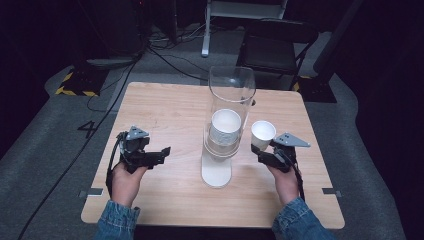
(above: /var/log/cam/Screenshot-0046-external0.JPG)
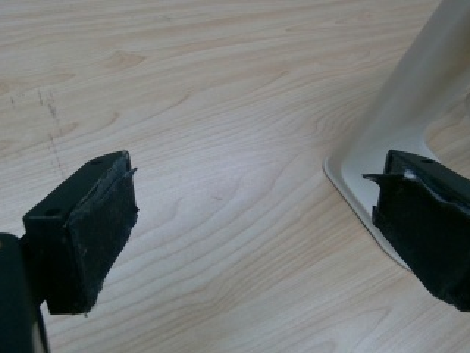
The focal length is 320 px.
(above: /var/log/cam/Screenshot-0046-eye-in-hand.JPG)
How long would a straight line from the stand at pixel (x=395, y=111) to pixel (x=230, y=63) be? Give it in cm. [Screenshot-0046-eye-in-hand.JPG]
About 18 centimetres.

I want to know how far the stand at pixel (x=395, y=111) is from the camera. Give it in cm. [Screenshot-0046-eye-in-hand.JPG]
About 21 centimetres.

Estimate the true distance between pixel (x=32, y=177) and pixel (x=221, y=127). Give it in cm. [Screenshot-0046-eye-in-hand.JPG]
About 15 centimetres.

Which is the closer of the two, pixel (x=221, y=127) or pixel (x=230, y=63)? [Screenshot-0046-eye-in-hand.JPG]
Pixel (x=221, y=127).

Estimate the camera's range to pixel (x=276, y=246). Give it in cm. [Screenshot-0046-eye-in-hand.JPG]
About 23 centimetres.

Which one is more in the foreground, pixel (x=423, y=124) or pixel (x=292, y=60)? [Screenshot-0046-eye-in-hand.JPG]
Pixel (x=423, y=124).

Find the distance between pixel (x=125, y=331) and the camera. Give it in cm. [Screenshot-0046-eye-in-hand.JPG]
About 19 centimetres.

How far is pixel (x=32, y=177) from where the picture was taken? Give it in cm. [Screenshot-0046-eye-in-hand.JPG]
About 23 centimetres.

